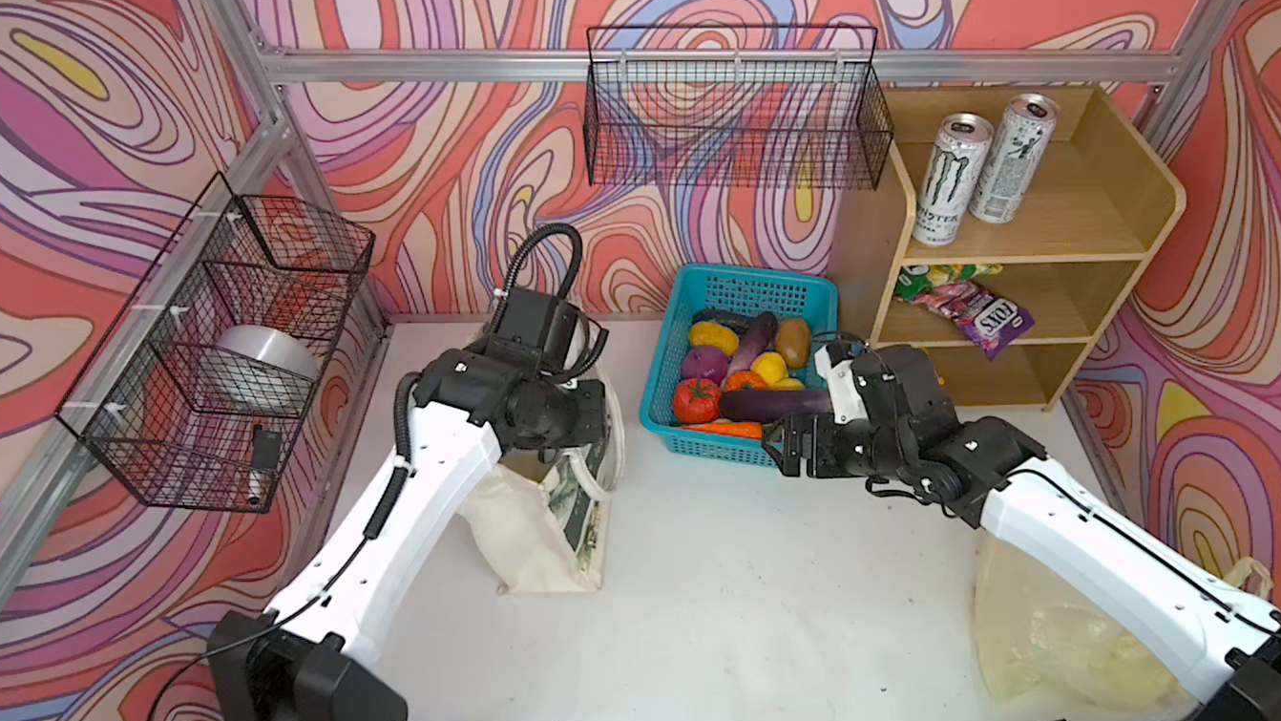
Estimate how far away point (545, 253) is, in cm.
118.6
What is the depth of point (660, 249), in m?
1.19
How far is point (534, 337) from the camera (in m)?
0.60
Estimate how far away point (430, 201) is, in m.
1.10
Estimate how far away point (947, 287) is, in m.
0.98
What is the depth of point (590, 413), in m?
0.71
